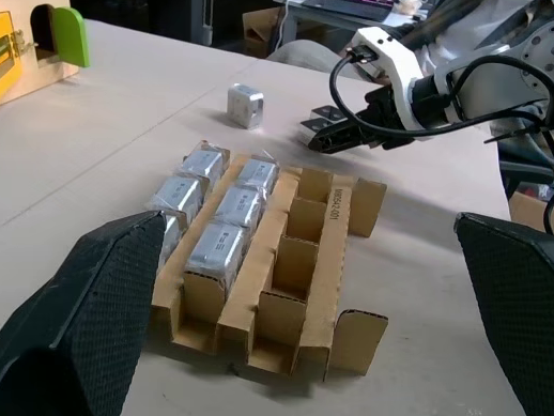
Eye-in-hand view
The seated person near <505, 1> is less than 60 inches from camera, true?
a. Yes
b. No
a.
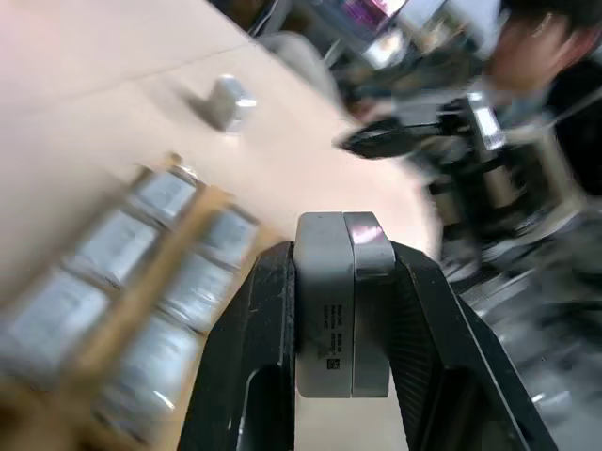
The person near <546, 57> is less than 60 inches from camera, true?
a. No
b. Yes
b.
